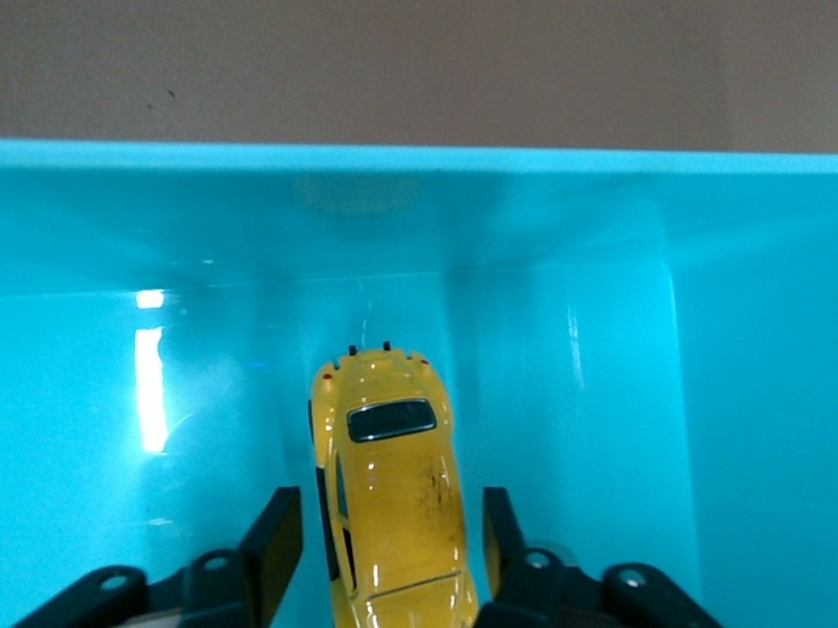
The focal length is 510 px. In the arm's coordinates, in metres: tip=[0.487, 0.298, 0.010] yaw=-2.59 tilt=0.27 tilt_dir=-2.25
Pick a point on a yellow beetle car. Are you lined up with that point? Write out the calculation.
Yellow beetle car: pixel (390, 491)
Spot straight below the gripper: (391, 511)
Gap right in the picture ≈ -0.005 m
Gap up in the picture ≈ 0.015 m
Picture right, in the arm's axes = (cos(yaw), sin(yaw)) = (cos(-2.59), sin(-2.59)) = (-0.852, -0.524)
Picture up, in the arm's axes = (-sin(yaw), cos(yaw)) = (0.524, -0.852)
Move = gap right * picture right + gap up * picture up = -0.005 * (-0.852, -0.524) + 0.015 * (0.524, -0.852) = (0.012, -0.010) m
Goal = tip + move = (0.487, 0.298) + (0.012, -0.010) = (0.499, 0.288) m
Distance to move = sqrt(0.012^2 + (-0.010)^2) = 0.016 m
Lined up (within 0.02 m)? 0.016 < 0.02, so yes
